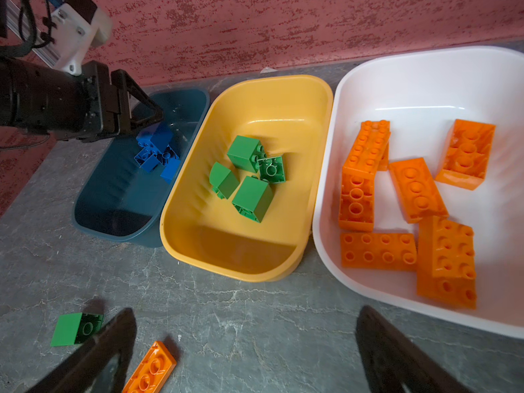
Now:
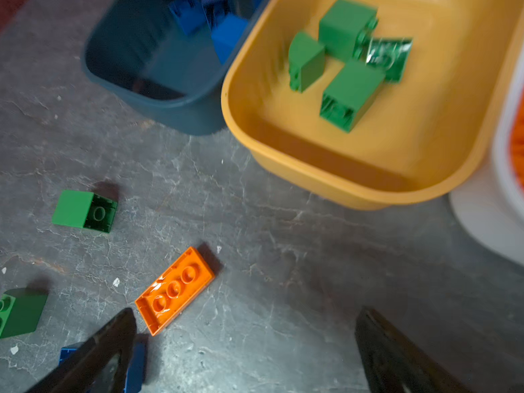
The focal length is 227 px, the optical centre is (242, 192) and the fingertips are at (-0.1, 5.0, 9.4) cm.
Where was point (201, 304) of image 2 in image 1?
[168, 391]
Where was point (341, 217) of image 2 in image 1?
[263, 289]
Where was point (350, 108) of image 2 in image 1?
[249, 211]
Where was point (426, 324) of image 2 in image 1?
[332, 365]
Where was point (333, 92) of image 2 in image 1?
[237, 202]
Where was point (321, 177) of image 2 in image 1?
[231, 274]
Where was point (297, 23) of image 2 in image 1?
[213, 157]
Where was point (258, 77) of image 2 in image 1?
[190, 200]
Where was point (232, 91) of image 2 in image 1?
[167, 220]
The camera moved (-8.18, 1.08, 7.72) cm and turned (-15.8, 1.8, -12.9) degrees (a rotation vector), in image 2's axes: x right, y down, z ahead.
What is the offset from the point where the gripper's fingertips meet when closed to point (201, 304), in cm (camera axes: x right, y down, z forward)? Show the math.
In image 1: (168, 391)
Lens distortion: small
With the camera's turn undone = (168, 391) rotated by (15.8, -1.8, 12.9) degrees = (143, 284)
Disparity in x = 143 − 201 = -58 px
Pixels from centre = 143 − 242 = -99 px
Depth = (focal length × move right − pixels from centre × move ahead) ÷ disparity = (227 × (-8.18) − (-99) × 7.72) ÷ (-58) = (-1856.86 − (-764.28)) ÷ (-58) = -1092.58 ÷ (-58) = 18.8 cm
Right of the camera ≈ -3.5 cm
Down from the camera ≈ 8.7 cm
From the fingertips = (right, down, depth) − fingertips = (-3.5, 8.7, 18.8) − (-0.1, 5.0, 9.4) = (-3.4, 3.7, 9.4) cm
Between the fingers? no
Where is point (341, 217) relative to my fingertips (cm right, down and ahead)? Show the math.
In image 1: (263, 289)
Lens distortion: small
With the camera's turn undone = (263, 289) rotated by (15.8, -1.8, 12.9) degrees = (241, 223)
Disparity in x = 241 − 341 = -100 px
Pixels from centre = 241 − 242 = -1 px
Depth = (focal length × move right − pixels from centre × move ahead) ÷ disparity = (227 × (-8.18) − (-1) × 7.72) ÷ (-100) = (-1856.86 − (-7.72)) ÷ (-100) = -1849.14 ÷ (-100) = 18.5 cm
Right of the camera = (x − centre x) × depth ÷ focal length = (341 − 242) × 18.5 ÷ 227 = 8.1 cm
Down from the camera = (y − centre y) × depth ÷ focal length = (217 − 192) × 18.5 ÷ 227 = 2.0 cm
From the fingertips = (right, down, depth) − fingertips = (8.1, 2.0, 18.5) − (-0.1, 5.0, 9.4) = (8.2, -3.0, 9.1) cm
Between the fingers? no
